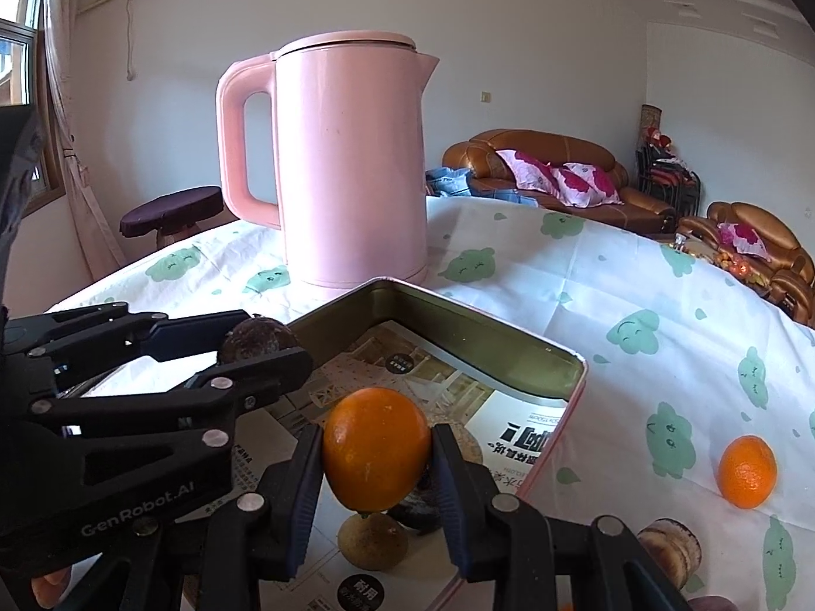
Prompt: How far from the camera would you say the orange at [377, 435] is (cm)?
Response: 10.3 cm

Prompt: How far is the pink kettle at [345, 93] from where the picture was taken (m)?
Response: 0.217 m

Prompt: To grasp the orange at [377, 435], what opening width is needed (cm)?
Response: 3.3 cm

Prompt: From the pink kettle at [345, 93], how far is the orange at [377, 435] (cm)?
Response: 23.9 cm

